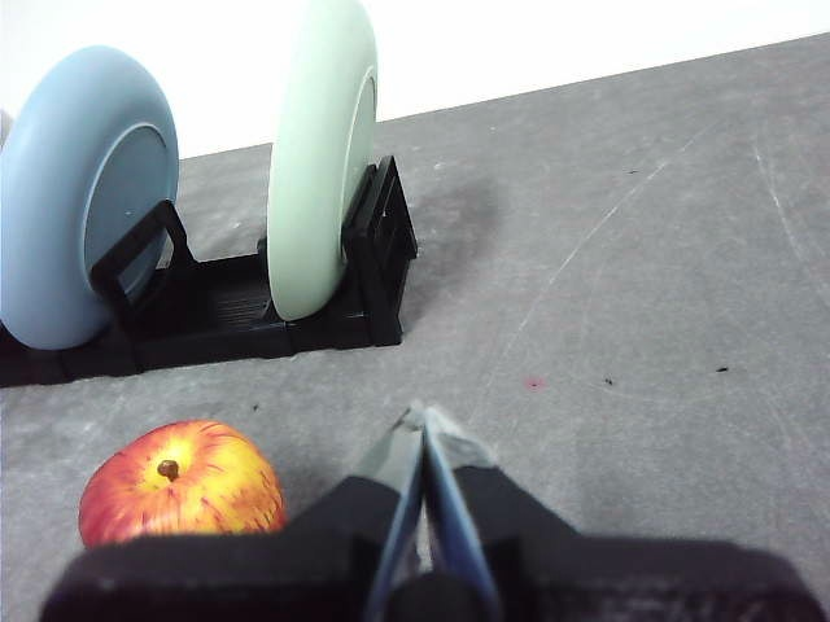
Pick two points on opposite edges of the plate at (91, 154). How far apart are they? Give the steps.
Real size ≈ 17.9 cm
Edges: (6, 326), (143, 69)
Size in pixels = sqrt((143 - 6)^2 + (326 - 69)^2) = 291 px
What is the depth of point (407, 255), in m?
0.44
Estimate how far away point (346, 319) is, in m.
0.36
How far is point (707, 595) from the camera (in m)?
0.05
